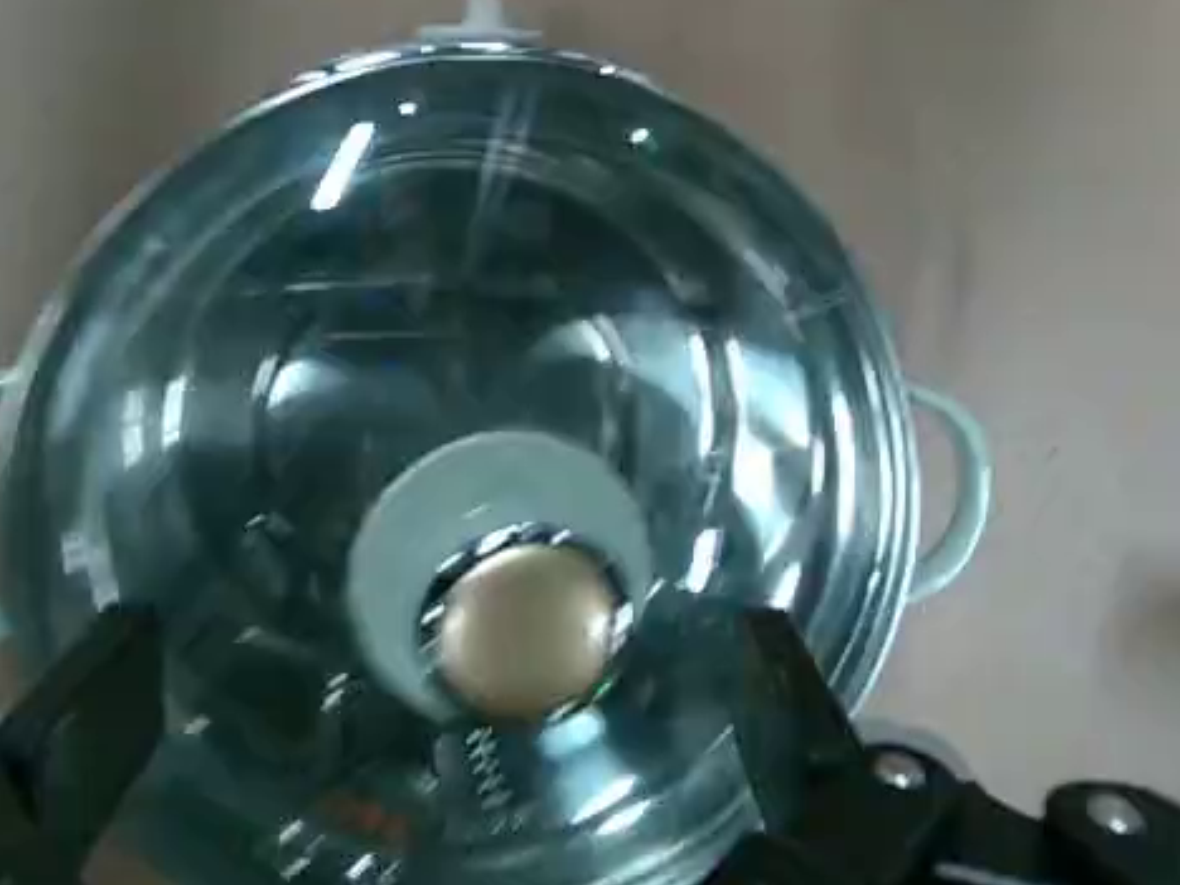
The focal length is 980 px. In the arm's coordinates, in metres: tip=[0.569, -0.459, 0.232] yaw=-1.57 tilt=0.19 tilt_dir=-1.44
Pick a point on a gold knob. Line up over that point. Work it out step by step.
Gold knob: pixel (518, 624)
Going straight down, the gripper lands at: (425, 523)
Gap right in the picture: about 0.017 m
Gap up in the picture: about -0.018 m
Picture right, in the arm's axes = (cos(yaw), sin(yaw)) = (cos(-1.57), sin(-1.57)) = (0.001, -1.000)
Picture up, in the arm's axes = (-sin(yaw), cos(yaw)) = (1.000, 0.001)
Move = gap right * picture right + gap up * picture up = 0.017 * (0.001, -1.000) + (-0.018) * (1.000, 0.001) = (-0.018, -0.017) m
New position = tip + move = (0.569, -0.459) + (-0.018, -0.017) = (0.551, -0.476) m
Length of the move = sqrt((-0.018)^2 + (-0.017)^2) = 0.025 m
Lined up to begin with (within 0.02 m)? 0.025 >= 0.02, so no
